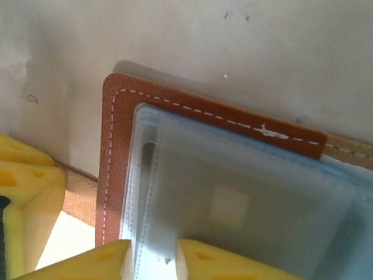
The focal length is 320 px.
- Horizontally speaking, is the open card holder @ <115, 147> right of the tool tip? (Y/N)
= N.
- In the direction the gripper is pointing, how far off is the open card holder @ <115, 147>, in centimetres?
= 1.8
